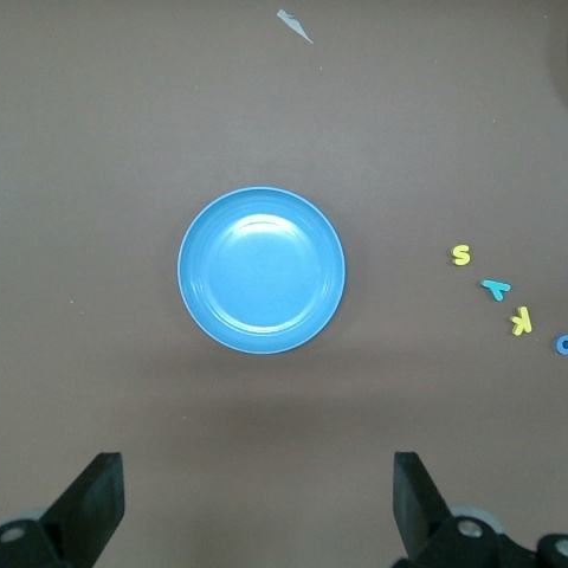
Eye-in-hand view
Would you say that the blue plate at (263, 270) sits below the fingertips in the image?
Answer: nope
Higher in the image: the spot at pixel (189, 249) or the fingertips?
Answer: the spot at pixel (189, 249)
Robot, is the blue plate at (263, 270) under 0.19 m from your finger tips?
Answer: nope
